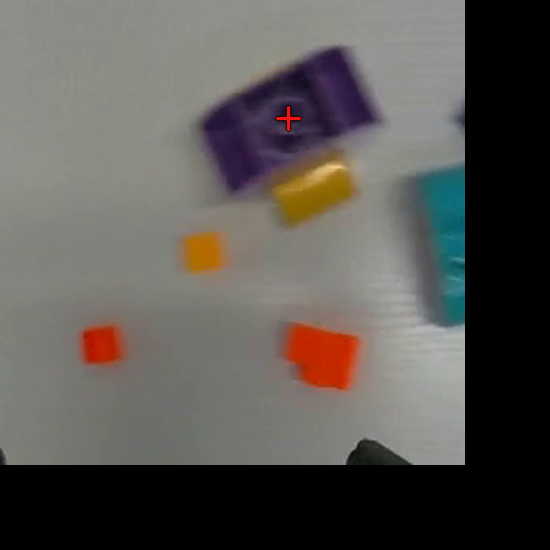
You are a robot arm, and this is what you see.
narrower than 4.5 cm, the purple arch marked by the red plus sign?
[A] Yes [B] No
A
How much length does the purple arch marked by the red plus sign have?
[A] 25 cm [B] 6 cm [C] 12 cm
B
